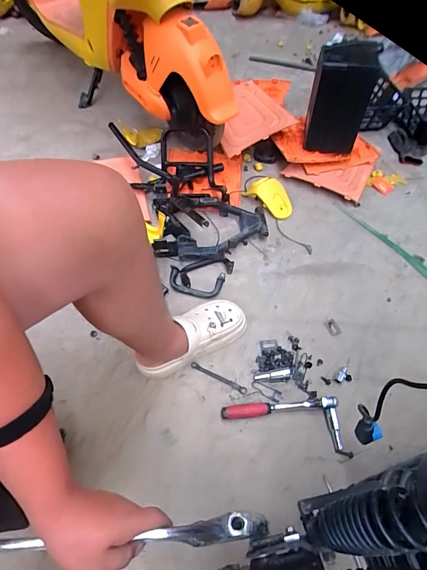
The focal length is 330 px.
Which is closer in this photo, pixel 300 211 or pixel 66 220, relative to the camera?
pixel 66 220

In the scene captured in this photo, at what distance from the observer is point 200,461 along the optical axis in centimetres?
66.6

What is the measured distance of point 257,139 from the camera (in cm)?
116.3

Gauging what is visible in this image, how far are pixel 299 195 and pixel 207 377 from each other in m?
0.695

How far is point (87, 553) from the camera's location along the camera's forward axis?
330 millimetres

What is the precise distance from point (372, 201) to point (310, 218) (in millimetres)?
239

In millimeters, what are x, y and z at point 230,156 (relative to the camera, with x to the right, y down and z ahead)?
(62, -453, 1176)

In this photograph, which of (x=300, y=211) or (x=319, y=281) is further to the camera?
(x=300, y=211)

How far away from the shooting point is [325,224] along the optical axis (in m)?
1.062

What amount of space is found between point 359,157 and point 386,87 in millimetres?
480

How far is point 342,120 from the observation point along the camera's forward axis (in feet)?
3.600

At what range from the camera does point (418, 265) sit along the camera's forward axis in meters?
0.951

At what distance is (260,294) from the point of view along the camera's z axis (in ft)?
2.943

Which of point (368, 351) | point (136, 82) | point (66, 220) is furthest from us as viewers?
point (136, 82)

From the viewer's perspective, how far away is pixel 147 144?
1202 millimetres

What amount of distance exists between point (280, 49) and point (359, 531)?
2511 mm

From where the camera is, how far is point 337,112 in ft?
3.548

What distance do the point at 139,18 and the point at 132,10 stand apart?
2.5 cm

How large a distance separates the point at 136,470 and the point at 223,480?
17.3 cm

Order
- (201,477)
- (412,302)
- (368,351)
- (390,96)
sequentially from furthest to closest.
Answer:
(390,96), (412,302), (368,351), (201,477)

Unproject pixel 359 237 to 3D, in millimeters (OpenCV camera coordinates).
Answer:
(450, -147, 1026)

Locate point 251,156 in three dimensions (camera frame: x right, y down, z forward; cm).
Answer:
(14.5, -48.8, 126.6)

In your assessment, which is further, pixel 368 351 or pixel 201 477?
pixel 368 351
